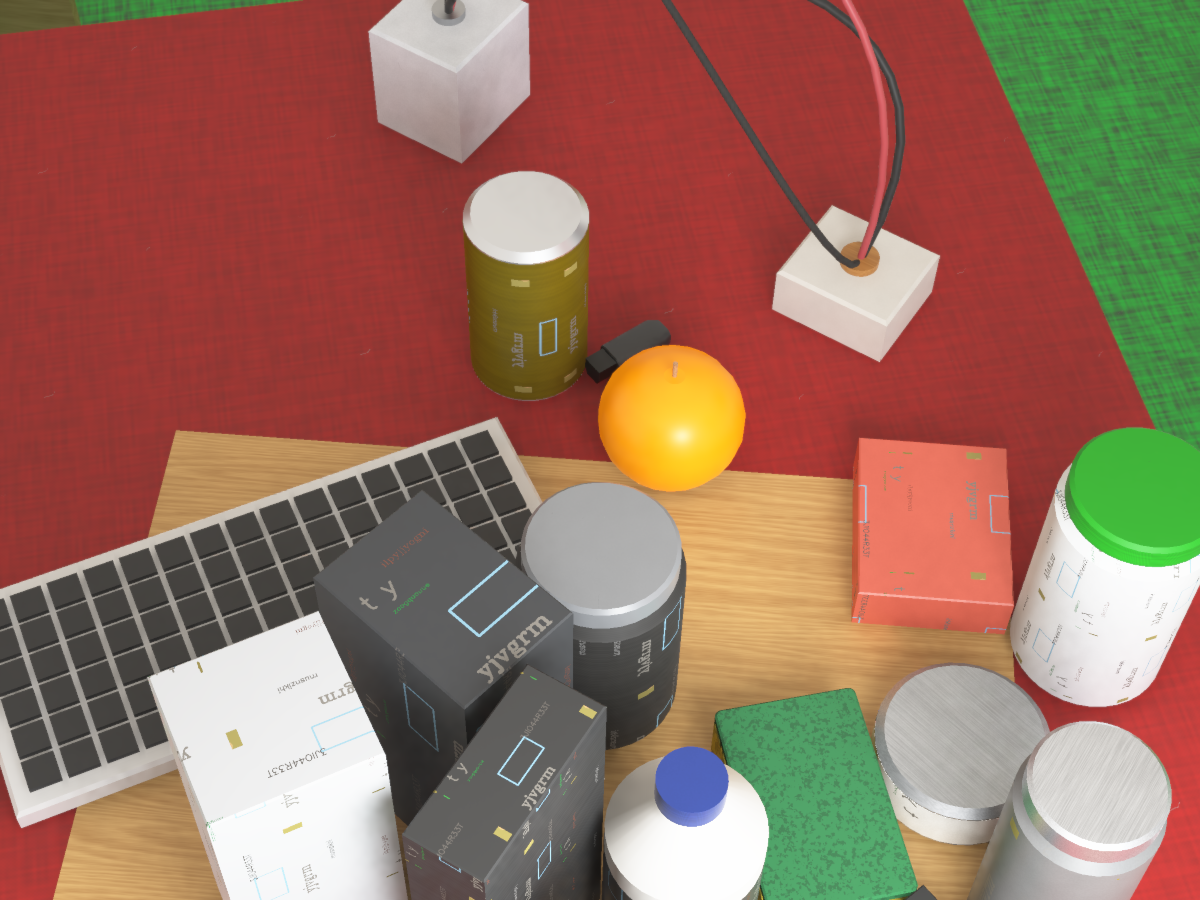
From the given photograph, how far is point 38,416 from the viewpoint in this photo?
109.2cm

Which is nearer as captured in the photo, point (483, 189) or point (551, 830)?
point (551, 830)

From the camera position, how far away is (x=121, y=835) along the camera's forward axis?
37.09 inches

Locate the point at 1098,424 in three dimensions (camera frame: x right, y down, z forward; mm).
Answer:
(278, -14, 1100)

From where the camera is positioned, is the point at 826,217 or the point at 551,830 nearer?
the point at 551,830

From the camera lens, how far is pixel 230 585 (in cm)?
100.7

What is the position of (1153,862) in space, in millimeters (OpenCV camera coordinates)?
(265, 197, 942)

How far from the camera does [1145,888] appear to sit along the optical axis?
93.4 cm

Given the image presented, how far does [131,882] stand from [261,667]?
0.214 m

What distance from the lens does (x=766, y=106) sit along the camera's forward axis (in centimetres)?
124.8

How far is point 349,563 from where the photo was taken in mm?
826

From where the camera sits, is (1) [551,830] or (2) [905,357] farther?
(2) [905,357]

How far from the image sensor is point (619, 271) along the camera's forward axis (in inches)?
45.78

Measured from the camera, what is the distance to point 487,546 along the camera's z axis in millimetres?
832

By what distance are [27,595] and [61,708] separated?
0.070 metres

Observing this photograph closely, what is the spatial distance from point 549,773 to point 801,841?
0.634 feet

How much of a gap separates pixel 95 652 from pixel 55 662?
2.0 cm
